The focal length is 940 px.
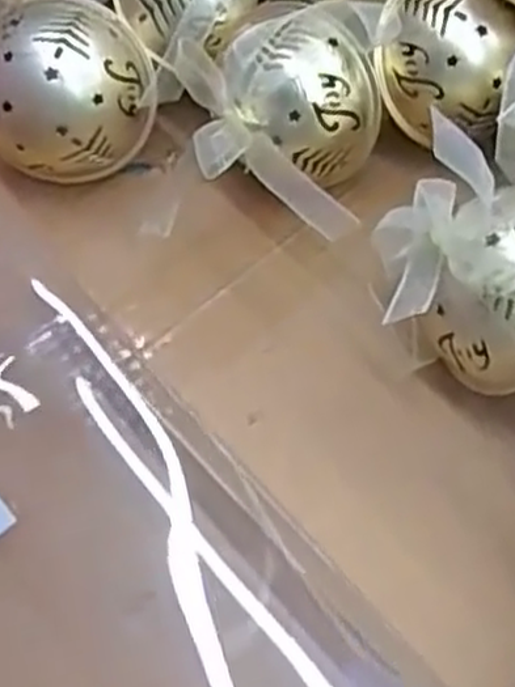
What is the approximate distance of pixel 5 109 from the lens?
0.960 ft

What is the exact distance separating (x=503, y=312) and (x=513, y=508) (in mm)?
63

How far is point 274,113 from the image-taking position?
28.2cm

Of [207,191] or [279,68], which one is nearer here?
[279,68]

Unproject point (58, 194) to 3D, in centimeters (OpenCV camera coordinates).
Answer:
(-6.8, -5.2, 32.6)

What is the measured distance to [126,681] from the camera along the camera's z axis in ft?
0.962

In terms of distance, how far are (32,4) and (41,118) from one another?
0.135 feet

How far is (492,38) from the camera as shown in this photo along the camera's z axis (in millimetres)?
285

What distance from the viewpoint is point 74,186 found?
32.6cm

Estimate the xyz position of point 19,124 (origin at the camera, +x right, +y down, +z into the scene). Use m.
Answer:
(-0.074, -0.069, 0.296)

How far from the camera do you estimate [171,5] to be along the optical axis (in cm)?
30.4

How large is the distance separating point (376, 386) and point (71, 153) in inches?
4.77

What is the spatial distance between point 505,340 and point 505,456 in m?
0.045

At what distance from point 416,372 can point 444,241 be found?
0.167 ft

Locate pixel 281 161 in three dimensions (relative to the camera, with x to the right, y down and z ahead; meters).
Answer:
(0.007, -0.057, 0.288)

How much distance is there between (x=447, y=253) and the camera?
0.246m

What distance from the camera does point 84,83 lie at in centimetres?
29.0

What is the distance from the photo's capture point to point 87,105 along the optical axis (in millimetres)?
292

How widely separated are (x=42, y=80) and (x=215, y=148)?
67 mm
